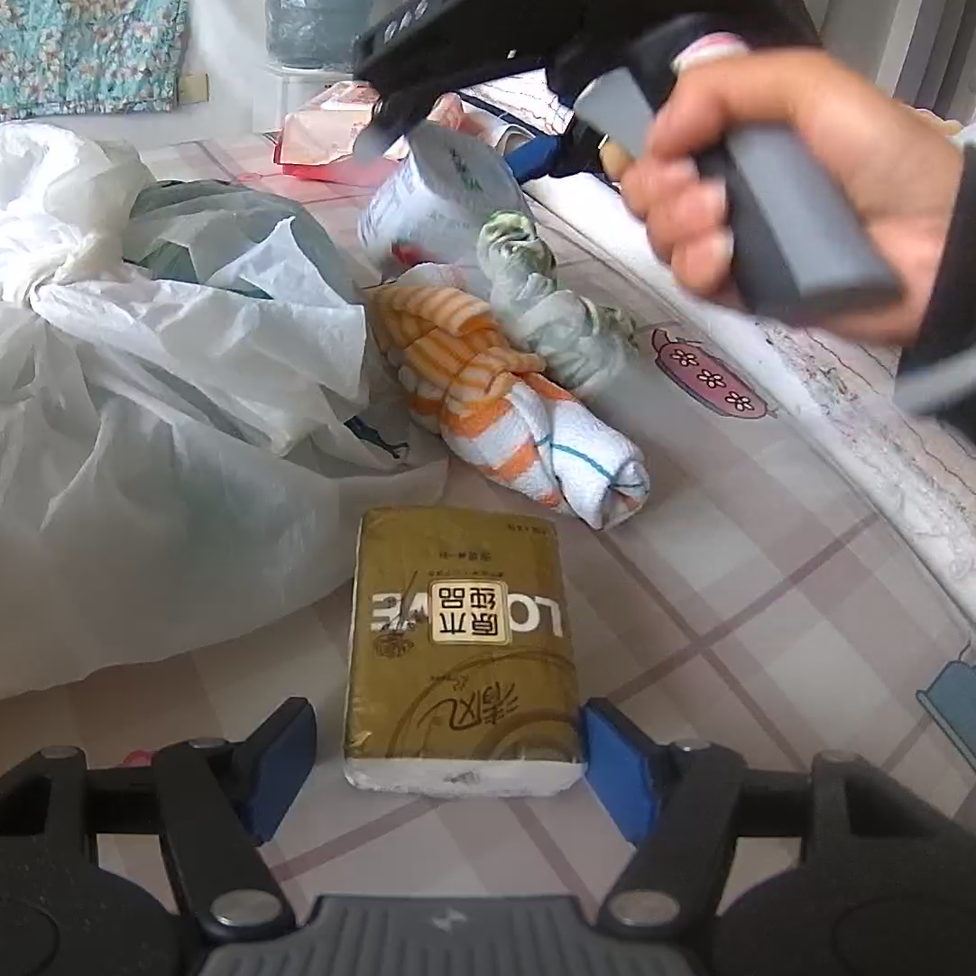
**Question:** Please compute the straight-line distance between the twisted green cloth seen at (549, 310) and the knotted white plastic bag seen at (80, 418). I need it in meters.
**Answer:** Approx. 0.16 meters.

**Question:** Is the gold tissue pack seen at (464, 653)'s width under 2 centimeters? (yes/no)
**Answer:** No.

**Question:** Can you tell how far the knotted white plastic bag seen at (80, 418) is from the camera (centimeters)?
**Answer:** Approx. 14 centimeters.

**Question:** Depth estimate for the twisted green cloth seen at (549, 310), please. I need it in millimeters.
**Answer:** Approx. 232 millimeters.

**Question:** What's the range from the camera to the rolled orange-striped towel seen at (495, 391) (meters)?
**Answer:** Approx. 0.21 meters.

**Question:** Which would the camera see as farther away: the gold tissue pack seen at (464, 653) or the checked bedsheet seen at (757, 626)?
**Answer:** The checked bedsheet.

